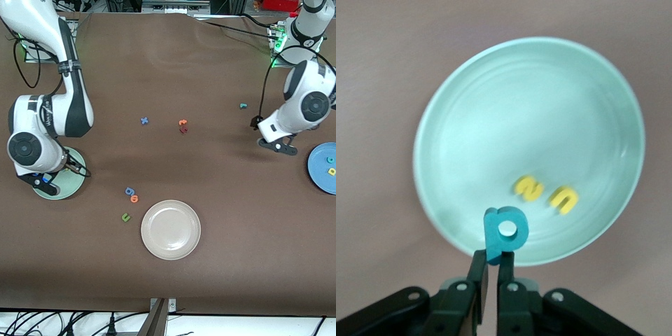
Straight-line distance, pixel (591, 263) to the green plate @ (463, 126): 21.1 cm.
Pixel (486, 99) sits 22.4 cm from the camera.
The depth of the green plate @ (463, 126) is 22.8 cm.
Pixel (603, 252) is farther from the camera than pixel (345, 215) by 6.1 cm.
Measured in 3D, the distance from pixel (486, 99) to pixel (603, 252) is 21.3 cm.
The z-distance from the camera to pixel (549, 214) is 26.8 cm.
